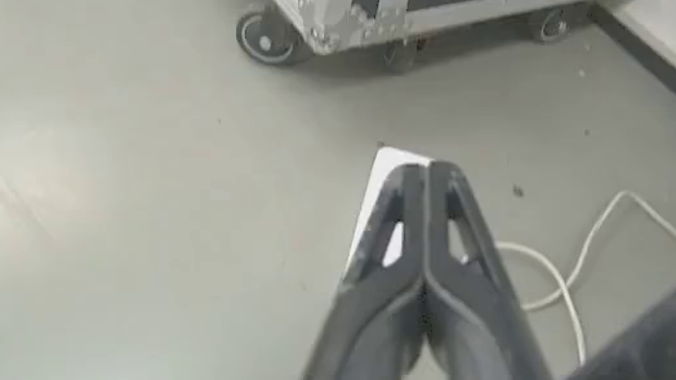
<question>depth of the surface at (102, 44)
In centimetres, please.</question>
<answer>Around 103.3 cm.</answer>
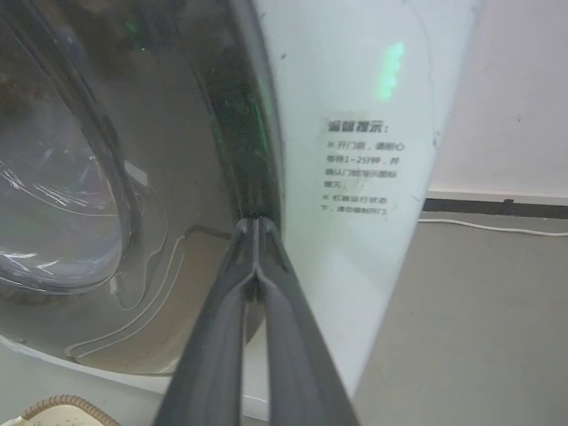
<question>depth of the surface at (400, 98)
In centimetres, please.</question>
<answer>Around 10.6 cm.</answer>
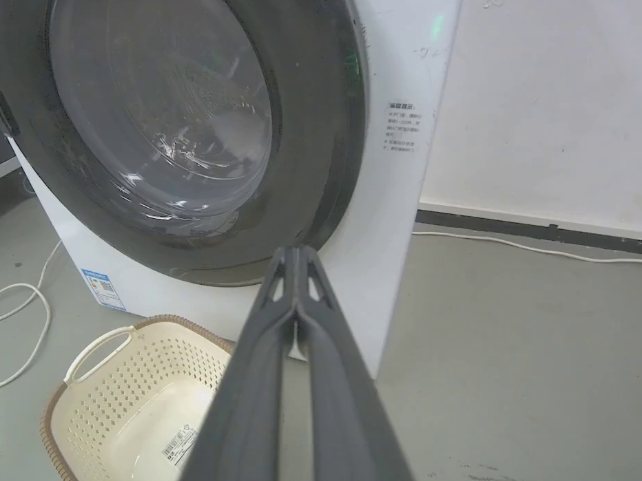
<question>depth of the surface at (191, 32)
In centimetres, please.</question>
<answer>Around 34.1 cm.</answer>
